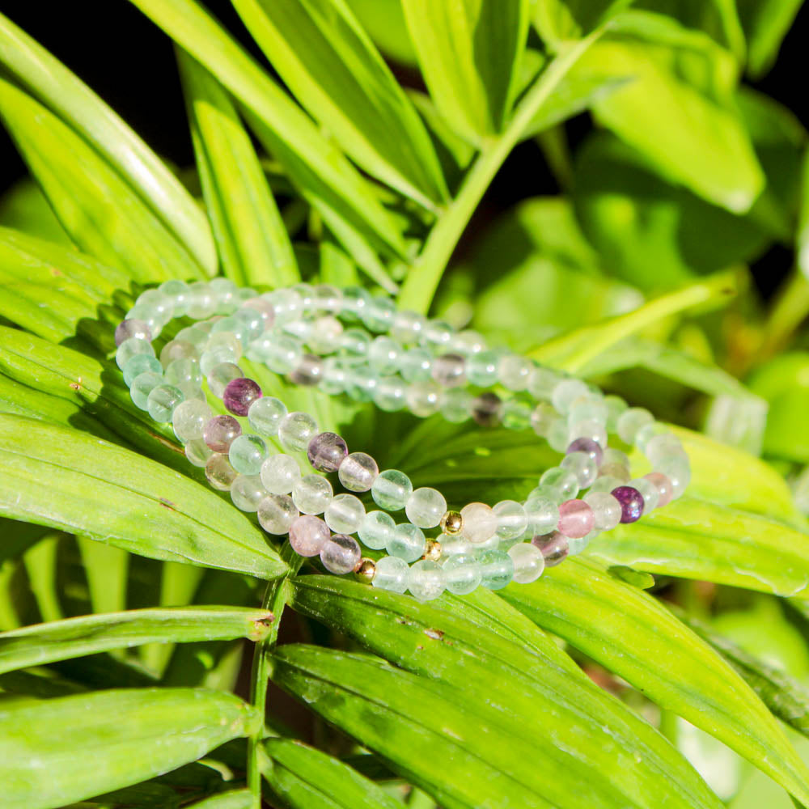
Query: How much farther away does the spot at pixel 353,359 sit than the spot at pixel 476,688?
1: 2 cm 2: 5 cm 3: 8 cm 4: 3 cm
Result: 2
Query: The blurred leaf at 235,186 is how far from the camera?
1: 15 cm 2: 8 cm
Result: 1
Query: Which is further off, the spot at pixel 463,691 or the plant stem at 479,184?
1: the spot at pixel 463,691 2: the plant stem at 479,184
Result: 2
